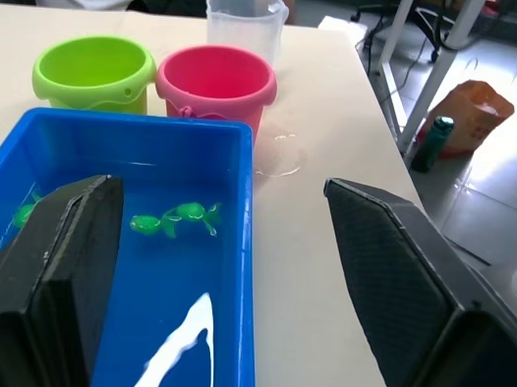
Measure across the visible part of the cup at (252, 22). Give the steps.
Physical span ≈ 10.1 cm
Edge pixels: (206, 7), (280, 32)
Span in pixels = √((280 - 206)² + (32 - 7)²) = 78 px
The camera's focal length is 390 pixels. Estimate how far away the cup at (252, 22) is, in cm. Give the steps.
Distance = focal length · physical span / span in pixels = 390 · 10.1 / 78 = 50.5 cm
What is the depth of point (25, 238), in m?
0.063
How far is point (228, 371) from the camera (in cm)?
19.2
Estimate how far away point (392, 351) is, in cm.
6.8
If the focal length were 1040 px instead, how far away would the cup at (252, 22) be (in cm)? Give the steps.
Distance = focal length · physical span / span in pixels = 1040 · 10.1 / 78 = 134.7 cm
